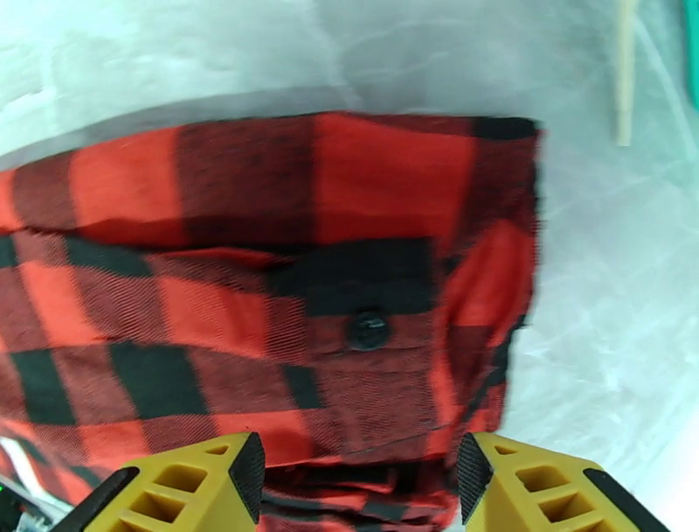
For pointing straight at the cloth at pixel <314, 281>, is the needed shift up or down in the camera frame?
=> up
From where this photo was taken, how far away is the cloth at pixel <314, 281>? No need to be exact.
=> 10 centimetres
need to line the fingers up with the cloth at pixel <314, 281>, which way, left or right?
=> left
